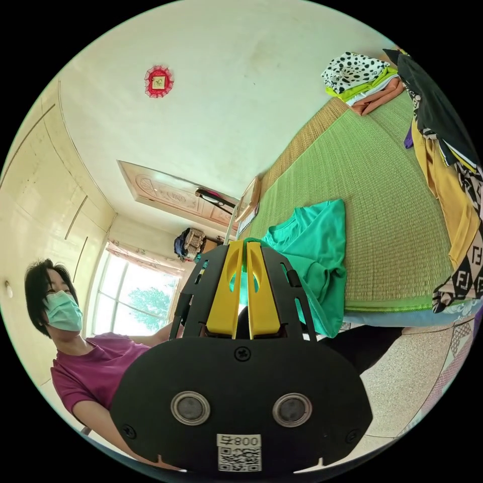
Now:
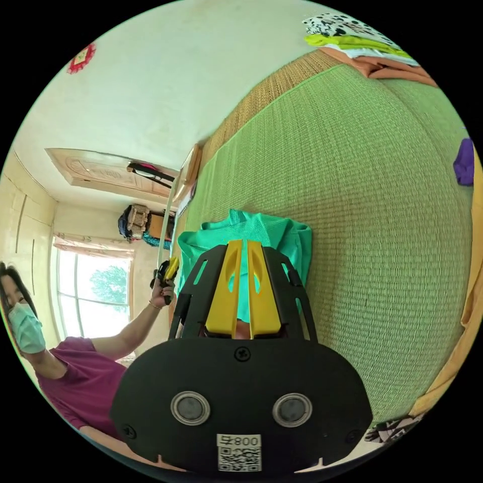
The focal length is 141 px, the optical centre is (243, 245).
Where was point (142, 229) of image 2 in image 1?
[197, 250]
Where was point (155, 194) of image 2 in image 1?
[213, 221]
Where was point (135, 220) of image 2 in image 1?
[191, 241]
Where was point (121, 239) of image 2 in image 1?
[174, 258]
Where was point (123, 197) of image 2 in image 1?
[183, 220]
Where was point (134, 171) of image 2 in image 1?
[201, 196]
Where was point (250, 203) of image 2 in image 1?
[308, 202]
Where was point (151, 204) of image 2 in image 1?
[207, 229]
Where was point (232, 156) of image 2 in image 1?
[290, 180]
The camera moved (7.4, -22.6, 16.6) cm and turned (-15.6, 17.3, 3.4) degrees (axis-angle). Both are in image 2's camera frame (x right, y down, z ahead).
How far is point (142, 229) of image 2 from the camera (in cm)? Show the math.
In image 1: (197, 250)
Lens distortion: too large to triangulate
Depth by eye ≈ 199.4 cm
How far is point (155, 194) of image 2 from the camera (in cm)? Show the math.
In image 1: (213, 221)
Lens distortion: too large to triangulate
Depth by eye ≈ 190.3 cm
